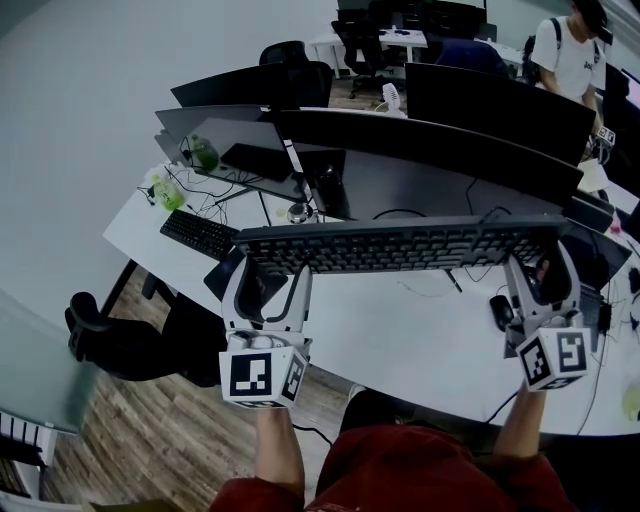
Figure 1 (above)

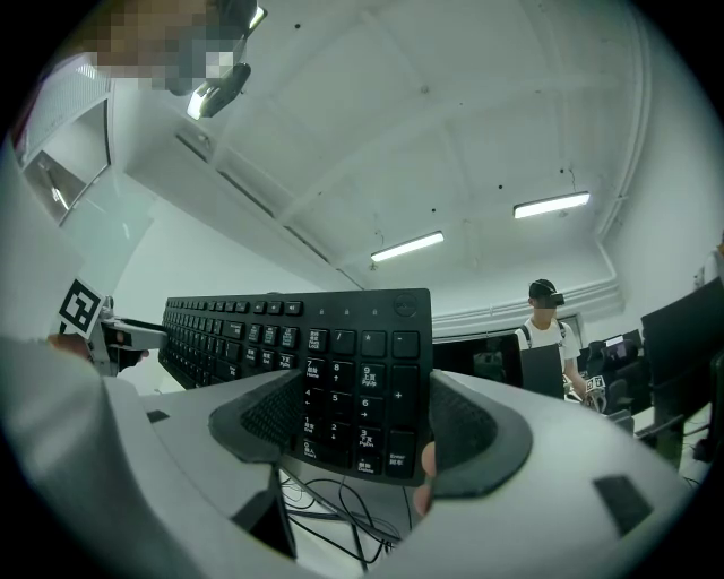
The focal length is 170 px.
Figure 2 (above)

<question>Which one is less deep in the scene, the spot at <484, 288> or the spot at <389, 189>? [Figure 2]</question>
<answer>The spot at <389, 189>.</answer>
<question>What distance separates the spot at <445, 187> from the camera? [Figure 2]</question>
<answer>Approx. 2.14 m.</answer>
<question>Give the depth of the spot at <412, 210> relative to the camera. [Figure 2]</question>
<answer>Approx. 2.59 m.</answer>
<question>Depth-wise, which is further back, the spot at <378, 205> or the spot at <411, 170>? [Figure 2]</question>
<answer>The spot at <378, 205>.</answer>
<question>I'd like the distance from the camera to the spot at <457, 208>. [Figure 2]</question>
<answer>Approx. 2.37 m.</answer>
